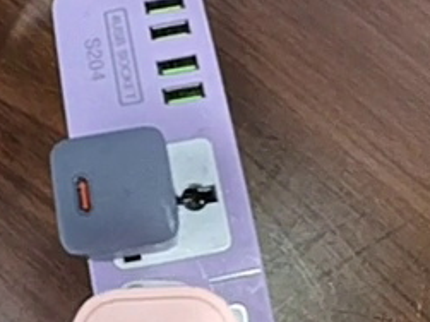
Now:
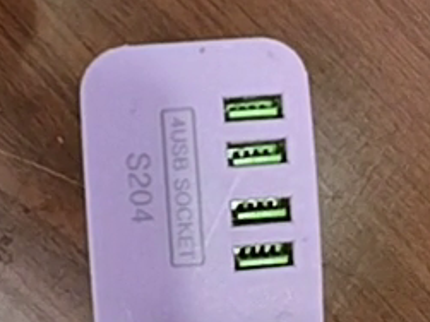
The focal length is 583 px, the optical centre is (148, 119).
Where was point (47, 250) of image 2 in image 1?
[44, 144]
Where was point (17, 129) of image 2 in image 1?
[20, 60]
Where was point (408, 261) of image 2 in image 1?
[330, 132]
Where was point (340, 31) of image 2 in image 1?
out of view
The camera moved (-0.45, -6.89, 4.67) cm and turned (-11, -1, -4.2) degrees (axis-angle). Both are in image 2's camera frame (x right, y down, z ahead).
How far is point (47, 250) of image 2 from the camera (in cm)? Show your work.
Same point in image 1: (44, 144)
Lens distortion: small
With the camera's turn undone = (44, 144) rotated by (11, 1, 4.2) degrees = (56, 24)
Disparity in y = 24 - 250 = -226 px
Pixels from centre = 24 - 119 = -95 px
Depth = (focal length × move down - pixels from centre × move ahead) / disparity = (583 × (-6.89) - (-95) × 4.67) / (-226) = (-4016.87 - (-443.65)) / (-226) = -3573.22 / (-226) = 15.8 cm
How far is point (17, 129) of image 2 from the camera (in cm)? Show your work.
Same point in image 1: (20, 60)
Lens distortion: small
With the camera's turn undone = (20, 60) rotated by (11, 1, 4.2) degrees = (35, -66)
Disparity in y = -66 - 129 = -195 px
Pixels from centre = -66 - 119 = -185 px
Depth = (focal length × move down - pixels from centre × move ahead) / disparity = (583 × (-6.89) - (-185) × 4.67) / (-195) = (-4016.87 - (-863.95)) / (-195) = -3152.92 / (-195) = 16.2 cm
